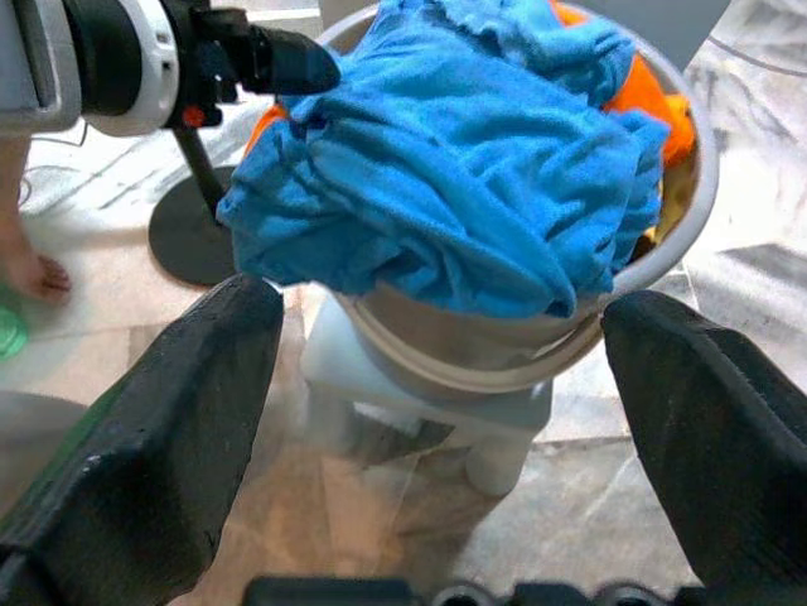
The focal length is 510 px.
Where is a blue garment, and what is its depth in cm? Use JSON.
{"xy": [460, 176], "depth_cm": 25.7}
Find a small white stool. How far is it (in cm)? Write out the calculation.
Position in the image: (341, 373)
Endpoints: (301, 363), (528, 450)
Apparent span = sqrt((528 - 301)^2 + (450 - 363)^2) = 243 px
True span: about 31.2 cm
Distance = focal length * true span / apparent span = 510 * 31.2 / 243 = 65.5 cm
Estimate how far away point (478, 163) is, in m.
0.266
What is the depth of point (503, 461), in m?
0.709
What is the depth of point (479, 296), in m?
0.269
